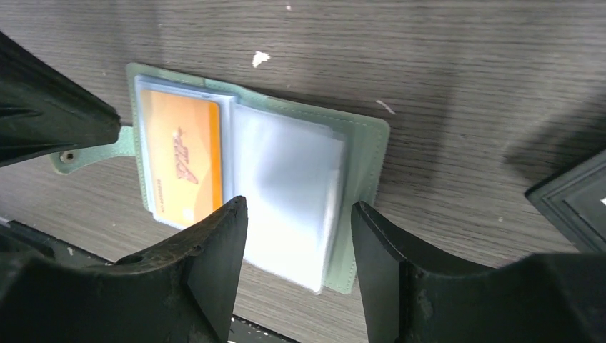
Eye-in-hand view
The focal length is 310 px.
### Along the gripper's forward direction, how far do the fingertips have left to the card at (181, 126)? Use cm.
4.8 cm.

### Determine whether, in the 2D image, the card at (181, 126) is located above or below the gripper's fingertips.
Above.

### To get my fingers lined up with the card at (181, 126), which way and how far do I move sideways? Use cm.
Left: 6.6 cm.

